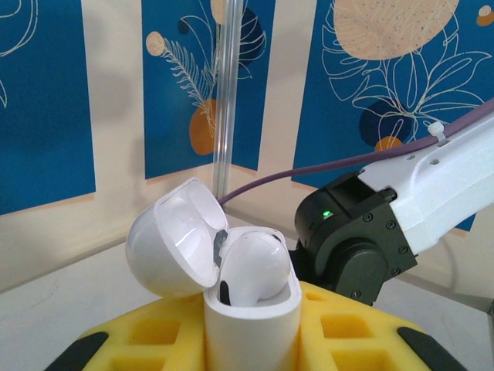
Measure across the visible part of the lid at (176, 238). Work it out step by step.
Physical span ~ 2.0 cm
Endpoints: (153, 204), (208, 287)
Span in the image = sqrt((208 - 153)**2 + (287 - 204)**2) = 100 px
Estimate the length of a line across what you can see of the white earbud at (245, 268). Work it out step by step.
Physical span ~ 1.5 cm
Endpoints: (221, 268), (289, 268)
Span in the image = 289 - 221 = 68 px
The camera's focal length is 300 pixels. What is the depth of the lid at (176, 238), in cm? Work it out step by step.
Depth = focal length * physical span / span in the image = 300 * 2.0 / 100 = 6.0 cm
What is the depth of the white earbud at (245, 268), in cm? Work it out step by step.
Depth = focal length * physical span / span in the image = 300 * 1.5 / 68 = 6.6 cm
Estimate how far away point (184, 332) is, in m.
0.061
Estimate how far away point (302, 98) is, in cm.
77.2
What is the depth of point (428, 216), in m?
0.198
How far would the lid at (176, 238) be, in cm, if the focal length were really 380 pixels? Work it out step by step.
Depth = focal length * physical span / span in the image = 380 * 2.0 / 100 = 7.6 cm
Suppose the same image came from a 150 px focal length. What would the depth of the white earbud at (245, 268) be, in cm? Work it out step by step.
Depth = focal length * physical span / span in the image = 150 * 1.5 / 68 = 3.3 cm
